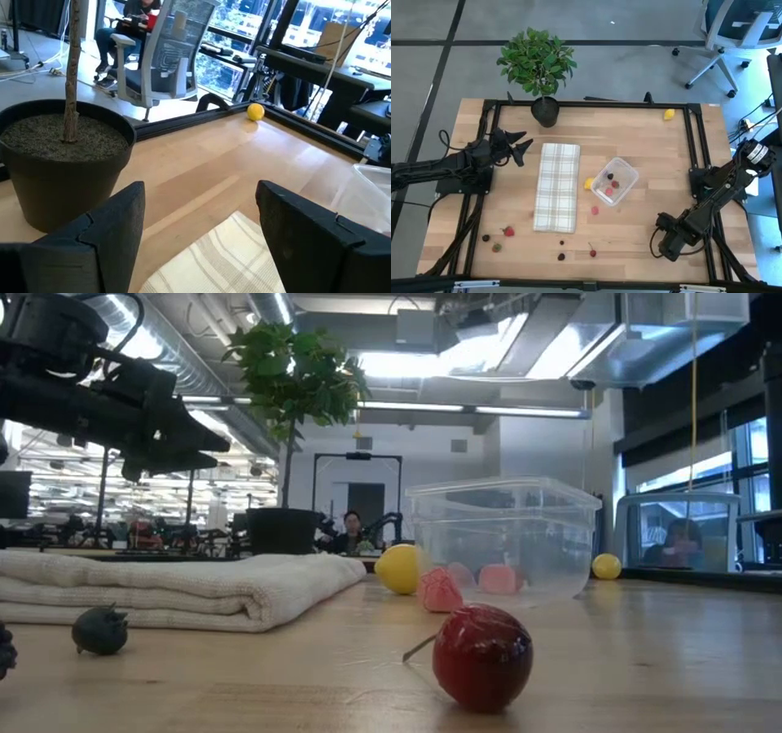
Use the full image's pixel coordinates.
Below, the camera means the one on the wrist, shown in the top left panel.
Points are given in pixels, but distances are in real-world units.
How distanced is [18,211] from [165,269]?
0.16m

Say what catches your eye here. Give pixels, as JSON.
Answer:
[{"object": "plant pot", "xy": [63, 159]}]

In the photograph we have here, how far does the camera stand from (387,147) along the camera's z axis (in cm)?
65.9

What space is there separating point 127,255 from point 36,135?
0.587 ft

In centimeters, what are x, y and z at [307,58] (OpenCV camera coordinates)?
(42.8, -33.8, 105.8)

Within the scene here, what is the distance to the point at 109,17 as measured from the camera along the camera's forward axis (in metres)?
3.27

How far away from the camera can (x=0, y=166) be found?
273 millimetres

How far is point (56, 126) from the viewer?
0.23m

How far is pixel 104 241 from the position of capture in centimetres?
6.2

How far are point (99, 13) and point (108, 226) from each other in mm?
4035

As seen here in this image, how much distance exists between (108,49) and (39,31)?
2.10 metres

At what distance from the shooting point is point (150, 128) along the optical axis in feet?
1.52

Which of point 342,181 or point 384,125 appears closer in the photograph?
point 342,181

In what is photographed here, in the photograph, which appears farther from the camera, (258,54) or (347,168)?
(258,54)

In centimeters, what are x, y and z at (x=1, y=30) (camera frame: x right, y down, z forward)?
(-232.3, -139.0, 294.0)

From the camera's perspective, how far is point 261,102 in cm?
82.0

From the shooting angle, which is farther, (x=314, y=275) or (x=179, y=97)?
(x=179, y=97)

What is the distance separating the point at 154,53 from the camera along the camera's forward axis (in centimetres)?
150.6
